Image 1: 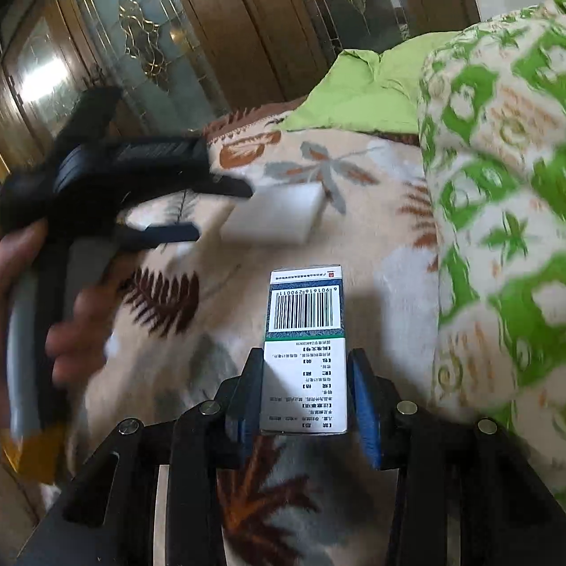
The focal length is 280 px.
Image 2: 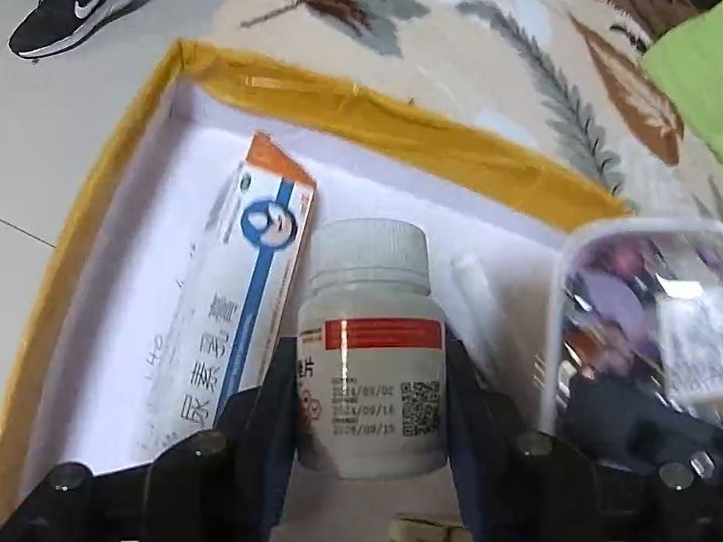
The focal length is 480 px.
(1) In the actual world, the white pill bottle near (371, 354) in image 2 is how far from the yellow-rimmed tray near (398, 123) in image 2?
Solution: Roughly 4.4 in.
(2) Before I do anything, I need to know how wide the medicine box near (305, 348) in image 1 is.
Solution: Best guess: 1.3 in.
